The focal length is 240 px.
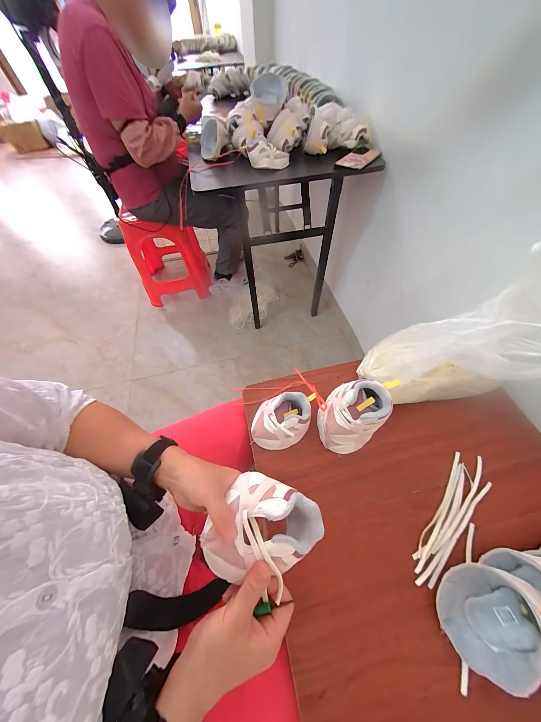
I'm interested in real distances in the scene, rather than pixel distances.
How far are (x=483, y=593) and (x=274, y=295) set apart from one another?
1.369m

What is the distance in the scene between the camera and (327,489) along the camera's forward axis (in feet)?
1.459

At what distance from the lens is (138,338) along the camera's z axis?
1366 millimetres

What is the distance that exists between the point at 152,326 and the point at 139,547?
1310mm

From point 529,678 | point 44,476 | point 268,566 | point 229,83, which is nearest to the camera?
point 44,476

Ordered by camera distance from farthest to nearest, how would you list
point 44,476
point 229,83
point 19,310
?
point 19,310
point 229,83
point 44,476

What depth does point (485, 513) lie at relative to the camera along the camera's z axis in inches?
16.21

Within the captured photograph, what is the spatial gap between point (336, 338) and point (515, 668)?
3.671 ft

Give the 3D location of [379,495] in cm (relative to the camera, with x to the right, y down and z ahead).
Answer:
(20.0, 24.8, 43.3)

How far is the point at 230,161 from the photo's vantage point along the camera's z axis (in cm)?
79.1

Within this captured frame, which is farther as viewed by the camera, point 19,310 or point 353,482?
point 19,310

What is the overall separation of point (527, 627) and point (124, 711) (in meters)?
0.485

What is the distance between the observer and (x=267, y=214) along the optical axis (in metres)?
1.015

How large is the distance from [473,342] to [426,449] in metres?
0.241

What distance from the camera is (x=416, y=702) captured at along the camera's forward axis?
311mm

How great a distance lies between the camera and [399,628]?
343 mm

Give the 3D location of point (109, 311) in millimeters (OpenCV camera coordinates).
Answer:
(-1062, -330, 1556)

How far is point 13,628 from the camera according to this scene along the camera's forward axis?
0.537 feet

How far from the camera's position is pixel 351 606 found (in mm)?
359

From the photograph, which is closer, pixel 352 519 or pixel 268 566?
pixel 268 566

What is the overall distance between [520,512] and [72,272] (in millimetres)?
2550

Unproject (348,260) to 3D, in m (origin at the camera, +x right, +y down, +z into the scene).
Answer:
(0.408, -0.527, 1.236)

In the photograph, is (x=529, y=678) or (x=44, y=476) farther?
(x=529, y=678)
